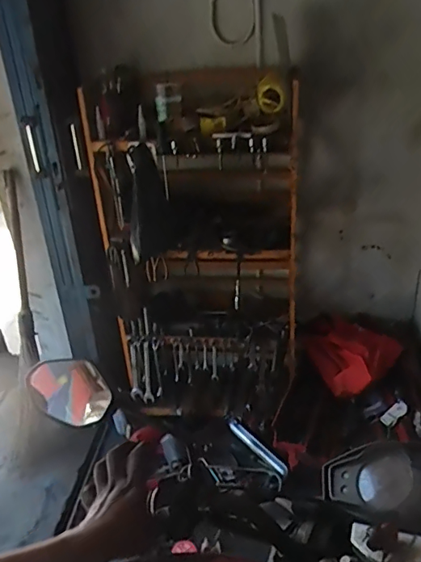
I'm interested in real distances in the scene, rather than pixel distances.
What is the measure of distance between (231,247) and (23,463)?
3.501 feet

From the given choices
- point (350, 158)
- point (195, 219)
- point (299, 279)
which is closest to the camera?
point (195, 219)

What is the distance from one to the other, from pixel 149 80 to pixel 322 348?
106.3cm

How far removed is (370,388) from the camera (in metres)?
1.696

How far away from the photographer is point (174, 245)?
1.588 meters

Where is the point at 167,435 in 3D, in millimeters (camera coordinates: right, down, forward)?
(-158, 572, 1799)

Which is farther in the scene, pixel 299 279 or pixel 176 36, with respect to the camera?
pixel 299 279

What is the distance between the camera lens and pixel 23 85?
1.447 meters

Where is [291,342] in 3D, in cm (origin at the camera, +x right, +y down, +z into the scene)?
(28.7, 22.0, 173.7)

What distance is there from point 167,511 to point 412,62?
1.574 m

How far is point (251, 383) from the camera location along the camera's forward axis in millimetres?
1779

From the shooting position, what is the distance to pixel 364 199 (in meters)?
1.763

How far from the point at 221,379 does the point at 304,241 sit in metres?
0.609

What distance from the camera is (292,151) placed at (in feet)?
4.769

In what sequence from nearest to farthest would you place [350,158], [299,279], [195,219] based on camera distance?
1. [195,219]
2. [350,158]
3. [299,279]

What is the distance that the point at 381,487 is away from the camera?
0.604 metres

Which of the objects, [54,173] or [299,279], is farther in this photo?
[299,279]

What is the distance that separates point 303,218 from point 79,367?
3.426 feet

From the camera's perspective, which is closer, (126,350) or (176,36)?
(176,36)

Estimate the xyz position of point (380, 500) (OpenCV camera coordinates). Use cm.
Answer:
(20.7, 26.8, 59.4)

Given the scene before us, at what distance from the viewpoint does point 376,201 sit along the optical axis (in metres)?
1.758

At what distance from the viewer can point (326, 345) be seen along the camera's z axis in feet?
5.775

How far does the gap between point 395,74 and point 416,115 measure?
149 mm
